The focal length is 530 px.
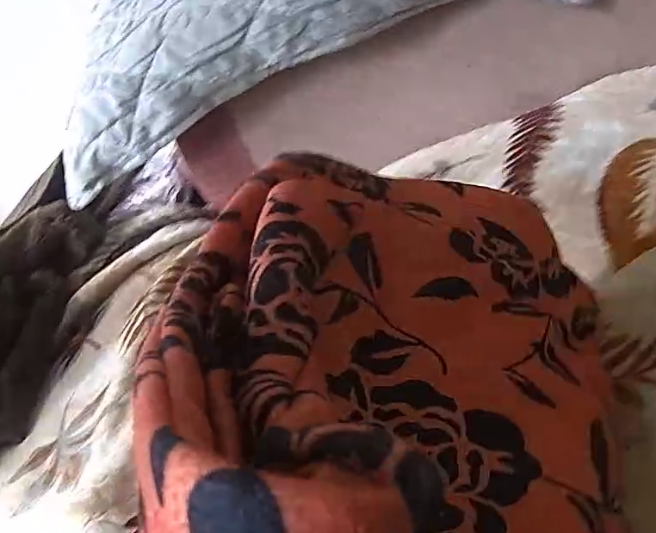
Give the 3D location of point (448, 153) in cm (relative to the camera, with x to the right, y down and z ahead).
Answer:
(12.7, -12.0, 53.9)

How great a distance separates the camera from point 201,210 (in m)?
0.685

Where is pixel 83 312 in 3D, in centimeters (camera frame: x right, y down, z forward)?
(-30.6, 5.0, 61.2)

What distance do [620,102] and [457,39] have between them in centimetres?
18.3

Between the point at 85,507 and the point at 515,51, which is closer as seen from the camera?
the point at 85,507

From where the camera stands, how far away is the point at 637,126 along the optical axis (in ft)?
1.378

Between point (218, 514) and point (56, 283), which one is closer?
point (218, 514)

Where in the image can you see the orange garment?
(376, 365)

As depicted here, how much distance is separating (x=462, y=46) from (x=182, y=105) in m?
0.309

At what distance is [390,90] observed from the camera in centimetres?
57.1

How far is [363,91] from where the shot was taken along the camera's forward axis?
57.4 centimetres

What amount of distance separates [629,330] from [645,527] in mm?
125

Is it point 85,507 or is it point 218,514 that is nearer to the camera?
point 218,514

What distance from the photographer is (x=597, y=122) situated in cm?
45.4

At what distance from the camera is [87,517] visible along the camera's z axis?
333 millimetres

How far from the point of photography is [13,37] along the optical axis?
2.571ft

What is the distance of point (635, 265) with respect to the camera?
0.317 metres

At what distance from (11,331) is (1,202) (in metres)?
0.559
